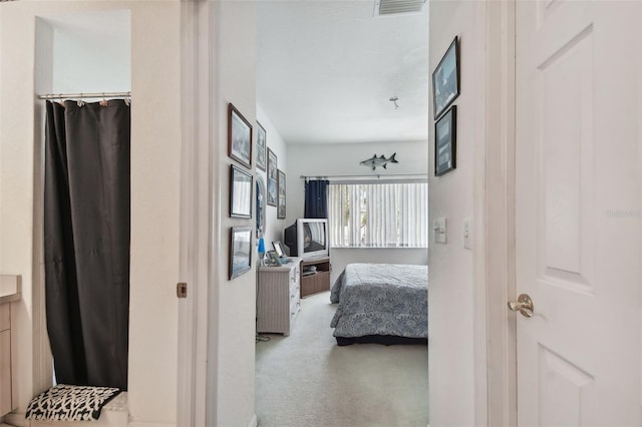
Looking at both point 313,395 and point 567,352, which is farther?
point 313,395

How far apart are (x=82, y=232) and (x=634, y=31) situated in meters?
2.07

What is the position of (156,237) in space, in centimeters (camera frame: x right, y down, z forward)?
(-75, 11, 135)

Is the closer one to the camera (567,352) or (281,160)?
(567,352)

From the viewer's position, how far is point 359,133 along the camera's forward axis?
470 centimetres

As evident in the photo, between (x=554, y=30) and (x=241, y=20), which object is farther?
(x=241, y=20)

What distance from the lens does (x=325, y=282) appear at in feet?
16.3

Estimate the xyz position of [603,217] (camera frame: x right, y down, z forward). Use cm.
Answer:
(65, 1, 67)

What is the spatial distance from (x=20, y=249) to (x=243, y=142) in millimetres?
1208

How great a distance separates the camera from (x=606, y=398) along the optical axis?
67cm

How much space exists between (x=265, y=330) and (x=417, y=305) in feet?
5.17

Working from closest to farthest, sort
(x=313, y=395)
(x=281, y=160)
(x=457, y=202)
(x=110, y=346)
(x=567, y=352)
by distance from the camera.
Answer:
(x=567, y=352), (x=457, y=202), (x=110, y=346), (x=313, y=395), (x=281, y=160)

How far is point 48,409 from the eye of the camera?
1359mm

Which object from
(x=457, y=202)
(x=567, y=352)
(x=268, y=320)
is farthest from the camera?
(x=268, y=320)

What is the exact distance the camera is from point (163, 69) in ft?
4.46

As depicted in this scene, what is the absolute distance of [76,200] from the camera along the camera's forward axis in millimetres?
1466

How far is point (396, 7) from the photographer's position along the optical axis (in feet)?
6.30

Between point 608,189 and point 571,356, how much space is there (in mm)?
430

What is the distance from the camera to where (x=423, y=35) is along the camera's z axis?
224 centimetres

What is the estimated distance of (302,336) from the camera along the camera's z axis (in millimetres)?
3072

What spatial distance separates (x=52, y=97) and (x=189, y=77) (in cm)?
87

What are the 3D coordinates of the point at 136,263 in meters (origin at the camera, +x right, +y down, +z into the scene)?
(-0.85, 0.23, 1.35)

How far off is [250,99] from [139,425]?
171cm
